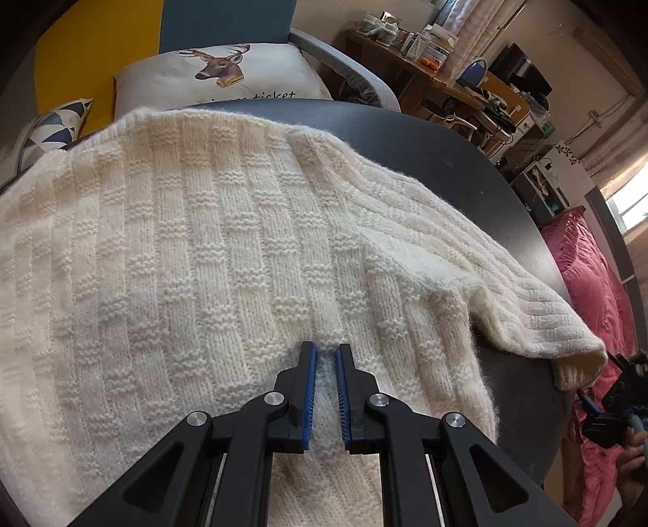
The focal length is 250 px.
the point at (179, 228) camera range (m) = 0.122
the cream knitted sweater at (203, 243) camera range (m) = 0.124
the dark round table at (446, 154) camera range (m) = 0.297
